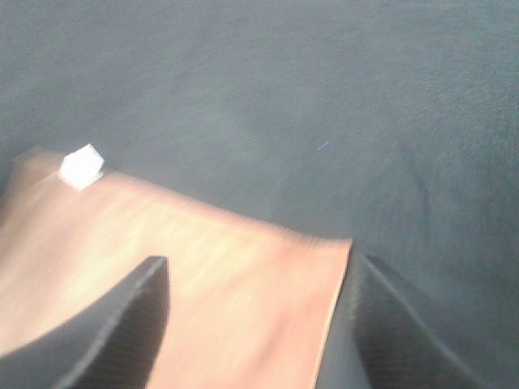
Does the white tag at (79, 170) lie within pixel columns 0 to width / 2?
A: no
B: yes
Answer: B: yes
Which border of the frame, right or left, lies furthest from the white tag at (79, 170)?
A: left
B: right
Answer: B: right
